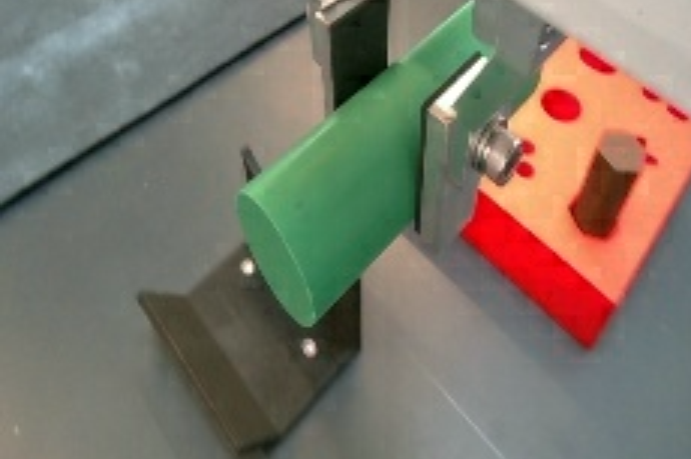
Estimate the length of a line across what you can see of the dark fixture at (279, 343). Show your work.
Actual span ≈ 11.7 cm
Endpoints: (227, 259), (314, 399)
Apparent span = √((314 - 227)² + (399 - 259)²) = 165 px
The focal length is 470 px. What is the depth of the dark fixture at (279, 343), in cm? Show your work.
Depth = focal length × actual span / apparent span = 470 × 11.7 / 165 = 33.3 cm
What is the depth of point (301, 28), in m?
0.536
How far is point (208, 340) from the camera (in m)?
0.339
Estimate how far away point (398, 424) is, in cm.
32.6
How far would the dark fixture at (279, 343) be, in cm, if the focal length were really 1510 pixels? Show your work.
Depth = focal length × actual span / apparent span = 1510 × 11.7 / 165 = 107.1 cm
